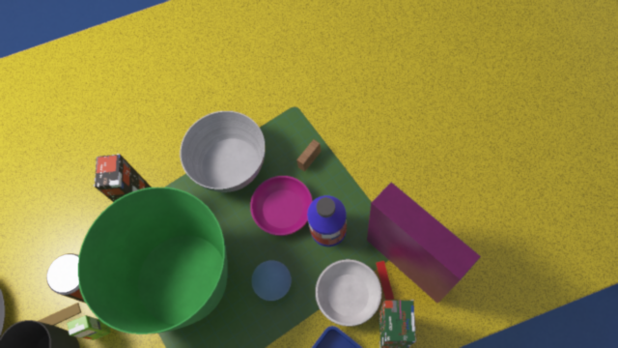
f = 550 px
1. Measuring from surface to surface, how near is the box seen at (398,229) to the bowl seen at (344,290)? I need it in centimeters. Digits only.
4
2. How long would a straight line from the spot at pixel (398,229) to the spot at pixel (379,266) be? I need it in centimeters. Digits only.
19
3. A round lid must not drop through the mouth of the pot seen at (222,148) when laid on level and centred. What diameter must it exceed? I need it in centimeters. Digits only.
15
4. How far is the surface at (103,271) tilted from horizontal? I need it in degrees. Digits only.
80
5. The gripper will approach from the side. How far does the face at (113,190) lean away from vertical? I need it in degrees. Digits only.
0
